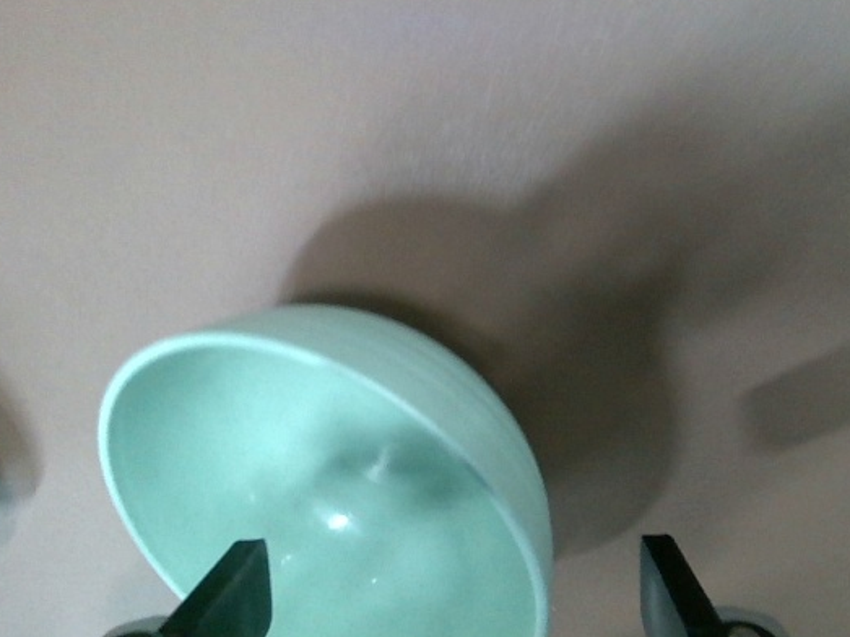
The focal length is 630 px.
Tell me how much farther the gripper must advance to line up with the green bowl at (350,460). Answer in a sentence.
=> In the pointing direction, the distance still to close between the jaws and the green bowl at (350,460) is 1.8 in.
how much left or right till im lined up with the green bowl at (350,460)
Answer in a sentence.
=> The lateral offset of the green bowl at (350,460) from the gripper fingertips is 1.5 in left.
